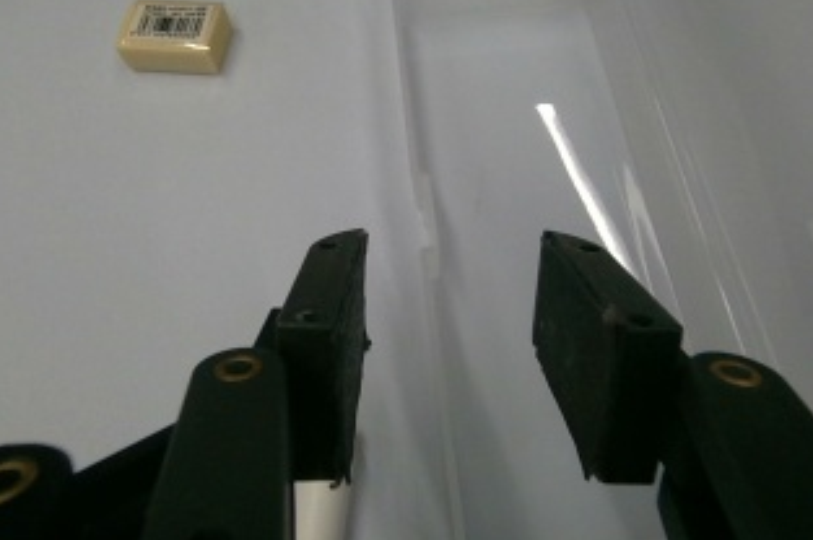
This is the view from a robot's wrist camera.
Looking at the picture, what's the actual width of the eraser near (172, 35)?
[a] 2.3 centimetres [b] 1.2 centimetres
[a] 2.3 centimetres
